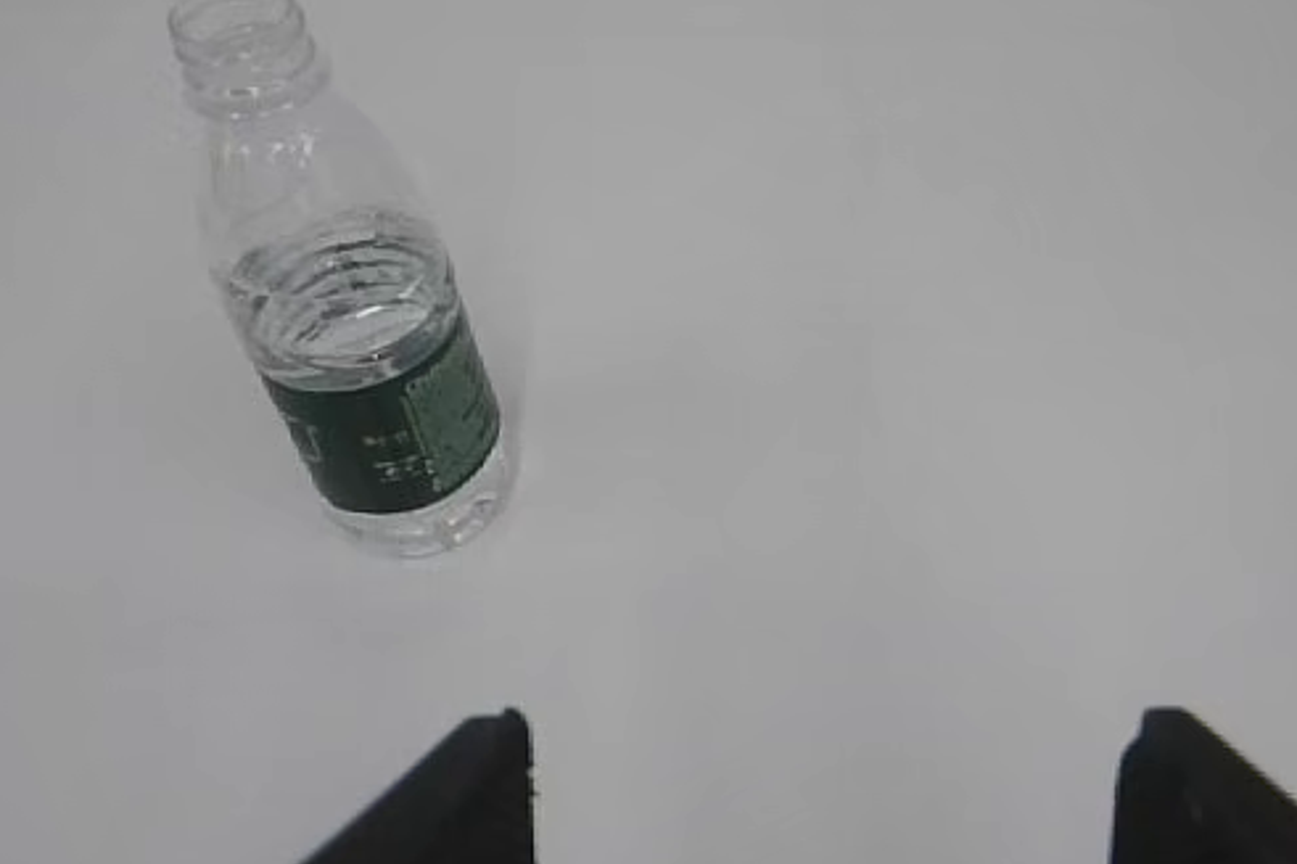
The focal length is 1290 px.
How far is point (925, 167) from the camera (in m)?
0.537
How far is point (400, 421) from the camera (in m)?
0.363
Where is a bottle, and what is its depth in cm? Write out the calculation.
Position in the image: (331, 268)
Edge pixels: (228, 314), (427, 220)
Size in pixels = sqrt((427 - 228)^2 + (314 - 220)^2) = 220 px
Actual size: about 5.5 cm
Distance = focal length * actual size / size in pixels = 1290 * 5.5 / 220 = 32.2 cm
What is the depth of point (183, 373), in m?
0.458
